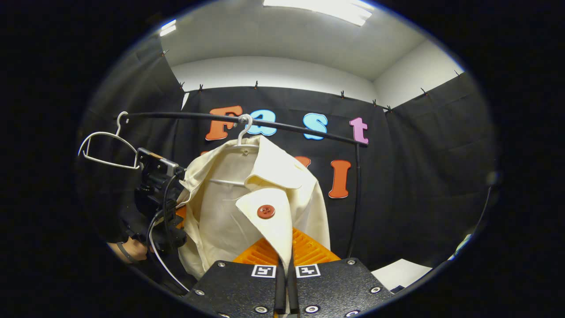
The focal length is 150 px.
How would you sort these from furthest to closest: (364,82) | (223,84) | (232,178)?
(364,82), (223,84), (232,178)

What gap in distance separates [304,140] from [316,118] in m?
0.246

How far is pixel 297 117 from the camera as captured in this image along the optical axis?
1.067 meters

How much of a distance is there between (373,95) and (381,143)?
4.587ft

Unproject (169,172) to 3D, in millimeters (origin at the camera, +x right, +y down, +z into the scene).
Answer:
(-291, 29, 272)

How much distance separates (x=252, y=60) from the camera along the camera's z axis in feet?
5.339

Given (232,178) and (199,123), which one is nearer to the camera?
(232,178)

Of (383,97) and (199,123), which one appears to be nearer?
(199,123)

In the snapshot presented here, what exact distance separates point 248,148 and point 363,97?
2170 millimetres

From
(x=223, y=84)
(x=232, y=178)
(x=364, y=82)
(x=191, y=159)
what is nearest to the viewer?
(x=232, y=178)

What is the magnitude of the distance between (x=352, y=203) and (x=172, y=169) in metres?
1.090

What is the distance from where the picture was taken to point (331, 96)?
1.143 meters

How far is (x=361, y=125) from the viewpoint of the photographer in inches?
41.94

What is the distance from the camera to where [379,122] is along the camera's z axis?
1.103 m

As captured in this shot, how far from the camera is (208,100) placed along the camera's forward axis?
3.383 ft

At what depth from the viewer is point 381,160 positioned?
1.010 metres

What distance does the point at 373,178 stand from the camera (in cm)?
97.4

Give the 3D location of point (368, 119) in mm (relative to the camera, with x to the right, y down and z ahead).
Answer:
(805, -453, 1099)

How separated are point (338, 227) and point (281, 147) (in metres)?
0.796

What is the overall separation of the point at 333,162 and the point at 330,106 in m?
0.568

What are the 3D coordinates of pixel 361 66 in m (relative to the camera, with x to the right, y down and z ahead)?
(1.323, -1.836, 1.557)

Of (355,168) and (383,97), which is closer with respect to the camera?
(355,168)

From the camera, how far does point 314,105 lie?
110.0 centimetres
